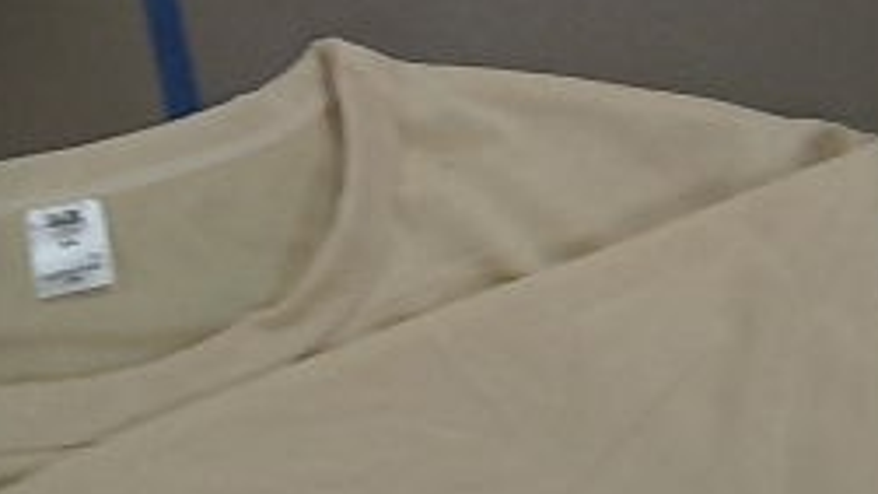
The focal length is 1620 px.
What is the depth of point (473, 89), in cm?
45.7
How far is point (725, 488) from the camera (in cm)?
42.6
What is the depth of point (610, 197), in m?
0.449
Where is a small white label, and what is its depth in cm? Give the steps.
Position in the image: (71, 250)
Edge pixels: (60, 203), (75, 293)
Apparent span = sqrt((75 - 60)**2 + (293 - 203)**2) = 91 px
True span ~ 2.5 cm
Depth = focal length * true span / apparent span = 1620 * 2.5 / 91 = 44.5 cm
